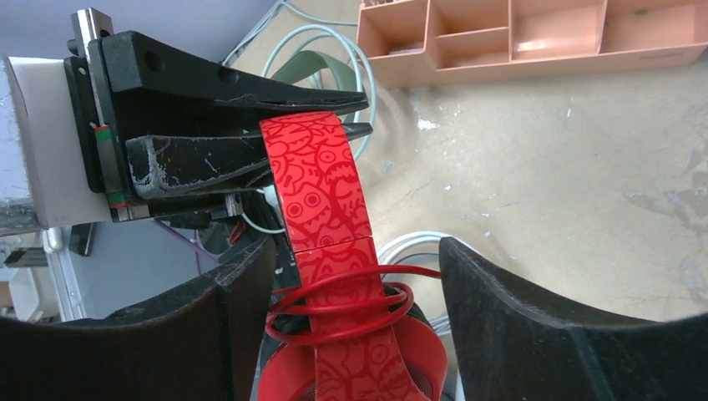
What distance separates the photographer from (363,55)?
403 millimetres

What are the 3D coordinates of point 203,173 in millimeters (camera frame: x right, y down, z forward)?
(-64, -13, 146)

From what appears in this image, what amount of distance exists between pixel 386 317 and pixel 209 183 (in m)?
0.09

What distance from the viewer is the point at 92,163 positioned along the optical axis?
0.424ft

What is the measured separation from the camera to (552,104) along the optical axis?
1.306 ft

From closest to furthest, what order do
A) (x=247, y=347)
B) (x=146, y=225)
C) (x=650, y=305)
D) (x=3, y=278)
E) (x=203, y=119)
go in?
(x=247, y=347) < (x=203, y=119) < (x=650, y=305) < (x=146, y=225) < (x=3, y=278)

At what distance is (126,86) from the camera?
127 mm

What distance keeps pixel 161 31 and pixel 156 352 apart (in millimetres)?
684

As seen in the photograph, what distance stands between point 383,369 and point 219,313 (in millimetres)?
65

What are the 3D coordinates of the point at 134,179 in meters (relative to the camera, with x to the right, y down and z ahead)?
(-0.082, -0.010, 0.130)

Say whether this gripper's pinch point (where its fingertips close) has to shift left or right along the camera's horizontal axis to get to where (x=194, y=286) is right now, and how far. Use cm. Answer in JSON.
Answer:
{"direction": "left", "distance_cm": 4.1}

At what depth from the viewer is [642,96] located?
0.36 meters

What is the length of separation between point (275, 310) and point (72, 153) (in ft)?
0.30

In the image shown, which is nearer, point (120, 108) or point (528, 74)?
point (120, 108)

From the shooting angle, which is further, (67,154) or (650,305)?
(650,305)

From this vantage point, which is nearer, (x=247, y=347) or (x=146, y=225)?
(x=247, y=347)

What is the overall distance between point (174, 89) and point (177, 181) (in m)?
0.04

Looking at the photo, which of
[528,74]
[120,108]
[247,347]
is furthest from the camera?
[528,74]

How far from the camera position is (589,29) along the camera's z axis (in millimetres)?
365

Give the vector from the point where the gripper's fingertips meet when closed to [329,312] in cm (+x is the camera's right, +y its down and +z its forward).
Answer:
(-0.9, 2.0, -2.9)

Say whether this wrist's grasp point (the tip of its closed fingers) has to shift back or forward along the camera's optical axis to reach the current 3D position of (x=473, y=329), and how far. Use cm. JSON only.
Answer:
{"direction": "back", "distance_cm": 4.9}

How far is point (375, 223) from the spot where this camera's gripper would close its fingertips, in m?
0.33

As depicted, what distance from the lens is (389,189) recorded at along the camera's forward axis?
476 mm

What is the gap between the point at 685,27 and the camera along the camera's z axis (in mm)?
349

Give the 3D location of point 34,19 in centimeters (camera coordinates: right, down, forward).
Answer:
(-45.1, -25.8, 49.7)

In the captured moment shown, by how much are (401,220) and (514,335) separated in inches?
15.37

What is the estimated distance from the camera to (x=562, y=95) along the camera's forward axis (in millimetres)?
394
